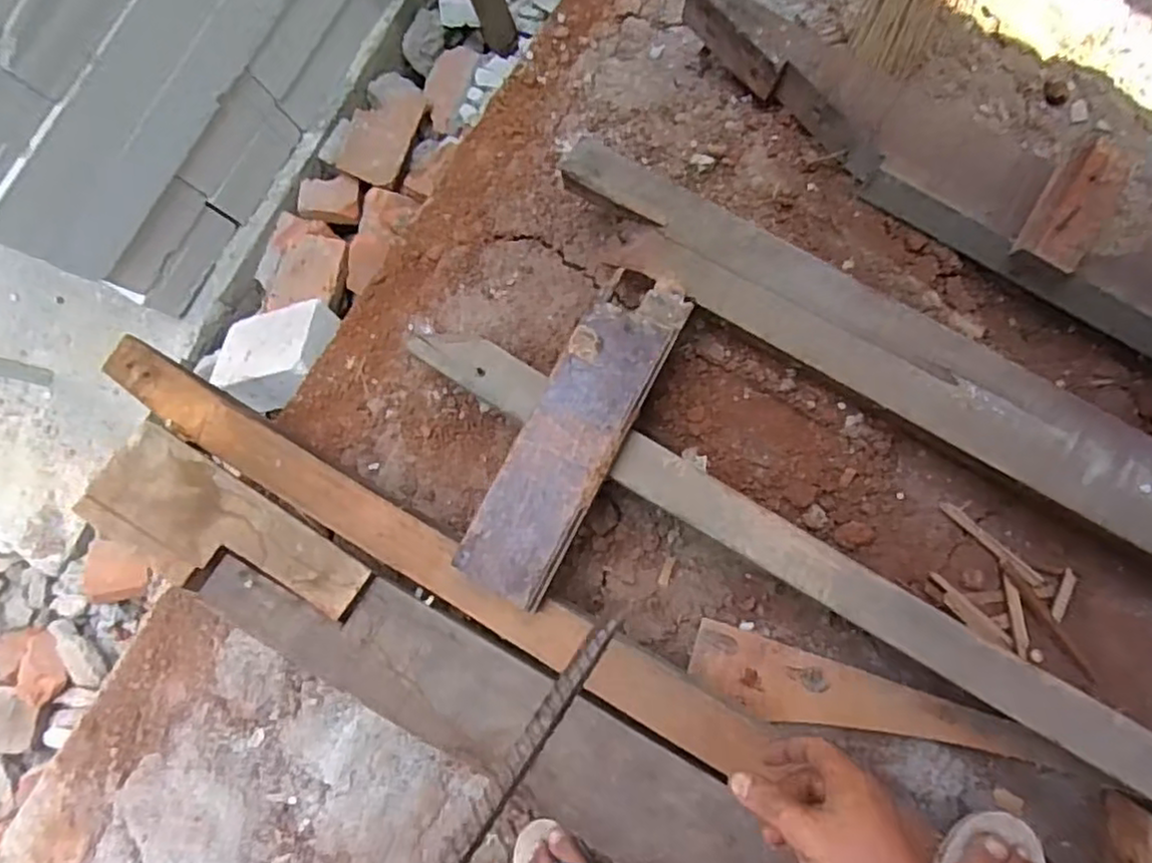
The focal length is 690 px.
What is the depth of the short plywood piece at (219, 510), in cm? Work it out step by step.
Endpoints: (107, 463), (341, 618)
True size ≈ 30.3 cm
Size in the image = √((341 - 107)² + (618 - 463)²) = 281 px
Distance = focal length × true size / size in the image = 690 × 30.3 / 281 = 74.4 cm
